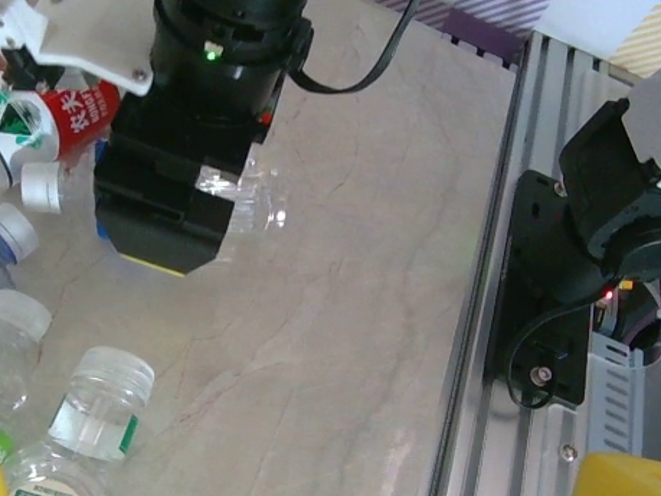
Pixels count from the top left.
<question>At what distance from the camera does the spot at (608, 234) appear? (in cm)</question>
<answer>34.2cm</answer>
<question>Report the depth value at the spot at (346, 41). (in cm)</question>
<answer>53.7cm</answer>
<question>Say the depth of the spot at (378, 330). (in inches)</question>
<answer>15.2in</answer>
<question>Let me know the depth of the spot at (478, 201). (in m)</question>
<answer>0.478m</answer>
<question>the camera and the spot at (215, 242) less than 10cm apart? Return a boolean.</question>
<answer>false</answer>
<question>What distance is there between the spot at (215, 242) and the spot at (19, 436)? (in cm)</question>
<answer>15.5cm</answer>
